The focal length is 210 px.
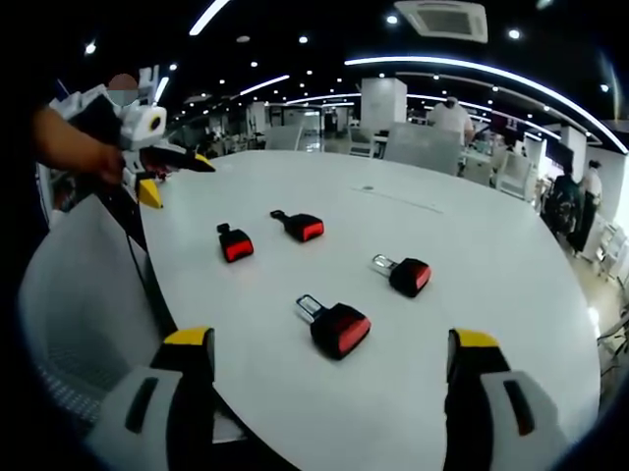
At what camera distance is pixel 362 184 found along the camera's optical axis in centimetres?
65.9

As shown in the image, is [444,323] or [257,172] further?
[257,172]

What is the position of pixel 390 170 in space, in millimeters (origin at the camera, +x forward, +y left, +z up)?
(897, -324, 332)

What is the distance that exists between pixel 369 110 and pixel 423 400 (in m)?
5.85

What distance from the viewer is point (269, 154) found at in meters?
1.37

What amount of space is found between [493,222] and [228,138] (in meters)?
5.77

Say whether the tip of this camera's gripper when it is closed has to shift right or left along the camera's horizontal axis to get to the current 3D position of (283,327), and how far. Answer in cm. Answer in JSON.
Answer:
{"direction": "left", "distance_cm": 4.7}

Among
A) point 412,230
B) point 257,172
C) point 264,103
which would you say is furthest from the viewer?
point 264,103

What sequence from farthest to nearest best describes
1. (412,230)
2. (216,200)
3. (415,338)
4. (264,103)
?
(264,103), (216,200), (412,230), (415,338)

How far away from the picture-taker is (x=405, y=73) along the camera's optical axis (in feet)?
12.12

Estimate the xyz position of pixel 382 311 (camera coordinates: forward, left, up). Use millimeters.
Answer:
(232, -73, -85)

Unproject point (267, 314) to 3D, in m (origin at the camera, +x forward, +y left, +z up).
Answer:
(0.230, 0.064, -0.088)

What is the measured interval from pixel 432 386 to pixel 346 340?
103 millimetres

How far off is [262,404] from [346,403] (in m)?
0.07

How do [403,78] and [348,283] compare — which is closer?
[348,283]

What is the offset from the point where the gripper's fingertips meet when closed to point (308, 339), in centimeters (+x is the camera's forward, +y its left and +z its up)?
(7.7, 1.8, -4.2)

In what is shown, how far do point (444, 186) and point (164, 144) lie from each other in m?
0.89

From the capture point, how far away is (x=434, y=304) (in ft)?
0.77

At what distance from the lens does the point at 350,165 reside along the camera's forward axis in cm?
95.7

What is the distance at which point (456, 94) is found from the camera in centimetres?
389.7

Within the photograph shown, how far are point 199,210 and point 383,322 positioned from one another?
1.798ft

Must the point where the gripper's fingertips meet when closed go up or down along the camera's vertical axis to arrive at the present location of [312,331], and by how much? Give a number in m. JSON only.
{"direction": "down", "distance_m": 0.029}

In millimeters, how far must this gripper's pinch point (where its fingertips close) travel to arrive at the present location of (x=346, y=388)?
80

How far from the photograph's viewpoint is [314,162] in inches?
40.18

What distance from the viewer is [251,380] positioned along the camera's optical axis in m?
0.16

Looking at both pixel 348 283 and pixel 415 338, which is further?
pixel 348 283

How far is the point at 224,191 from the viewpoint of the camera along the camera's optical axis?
25.57 inches
